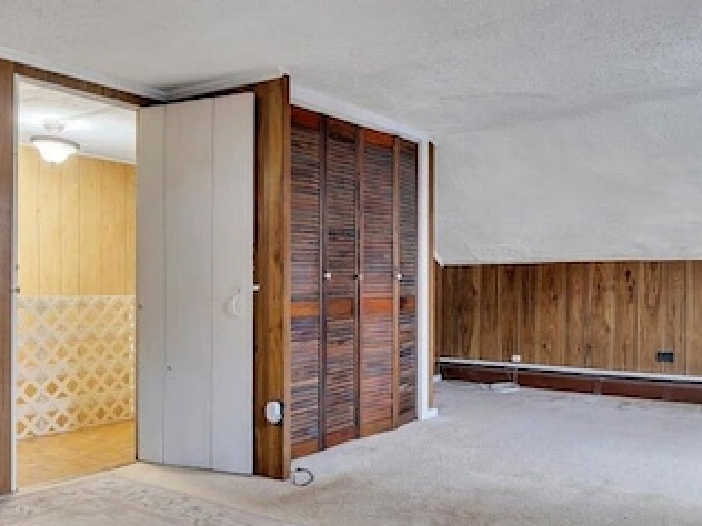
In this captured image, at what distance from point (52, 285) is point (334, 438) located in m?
2.75

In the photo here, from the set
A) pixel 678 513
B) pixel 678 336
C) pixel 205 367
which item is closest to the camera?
pixel 678 513

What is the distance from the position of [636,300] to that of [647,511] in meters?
3.39

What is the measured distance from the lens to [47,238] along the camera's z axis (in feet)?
17.6

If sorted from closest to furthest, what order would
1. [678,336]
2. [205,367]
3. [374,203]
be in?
[205,367], [374,203], [678,336]

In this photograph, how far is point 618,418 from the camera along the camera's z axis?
5.15m

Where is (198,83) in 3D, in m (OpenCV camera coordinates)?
(-0.83, -0.97, 3.76)

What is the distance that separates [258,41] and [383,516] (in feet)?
6.92

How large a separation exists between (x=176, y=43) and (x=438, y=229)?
12.0 ft

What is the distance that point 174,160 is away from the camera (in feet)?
12.4

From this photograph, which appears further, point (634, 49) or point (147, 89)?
point (147, 89)

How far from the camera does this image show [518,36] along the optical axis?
3.05 m

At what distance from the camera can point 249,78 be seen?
3607 millimetres

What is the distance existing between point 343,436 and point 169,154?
1.92 meters

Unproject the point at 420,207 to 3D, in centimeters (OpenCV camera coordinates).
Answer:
(48, -39, 492)

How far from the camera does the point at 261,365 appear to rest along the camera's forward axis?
11.7 feet

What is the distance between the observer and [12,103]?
320cm

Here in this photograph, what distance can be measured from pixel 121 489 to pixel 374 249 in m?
2.07

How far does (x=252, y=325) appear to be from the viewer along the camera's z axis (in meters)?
3.56

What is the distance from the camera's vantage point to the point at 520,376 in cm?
660

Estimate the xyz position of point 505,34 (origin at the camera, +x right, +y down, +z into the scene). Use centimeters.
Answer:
(65, -97, 302)

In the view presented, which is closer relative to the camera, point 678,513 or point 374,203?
point 678,513

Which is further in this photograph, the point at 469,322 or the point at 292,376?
the point at 469,322
